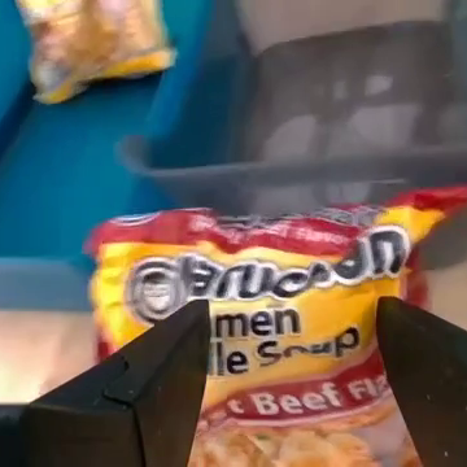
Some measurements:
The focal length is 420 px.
> If the gripper was sweeping leftward in the camera view to line up with the packet at pixel (99,38) and stopped now, which describes its error, overshot or stopped short?
Stopped short.
> Hit the packet at pixel (99,38) sideways toward the nearest side edge of the frame. Which way is that, left or right?
Left.
